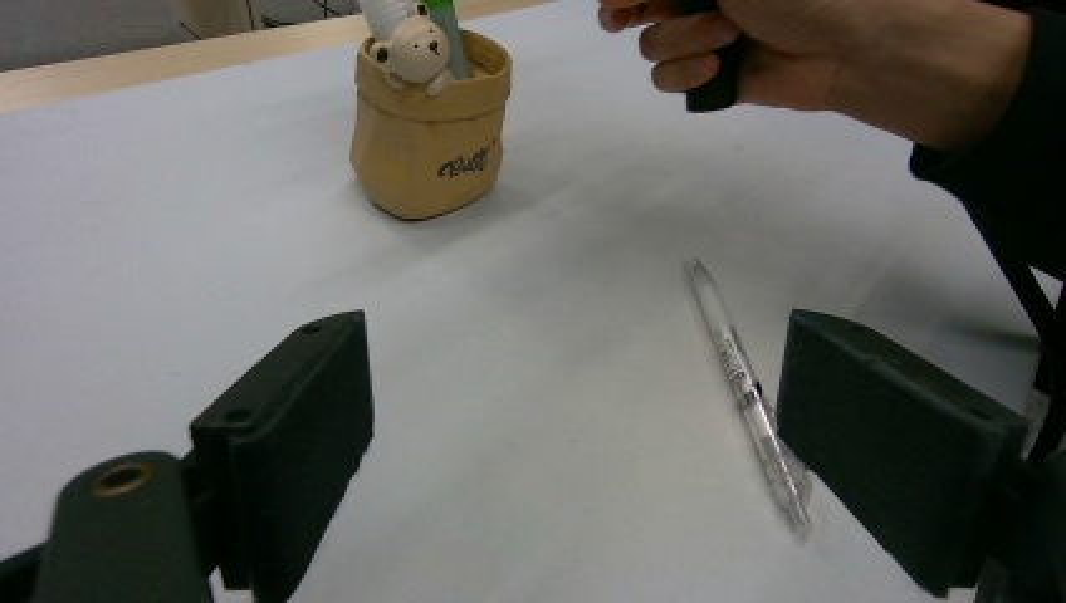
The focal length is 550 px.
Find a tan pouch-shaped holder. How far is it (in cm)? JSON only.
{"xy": [428, 144], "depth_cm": 26.8}
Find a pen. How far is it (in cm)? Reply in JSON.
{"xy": [785, 486], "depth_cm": 21.7}
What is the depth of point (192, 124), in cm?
33.0
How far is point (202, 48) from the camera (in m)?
0.436
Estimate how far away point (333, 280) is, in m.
0.262
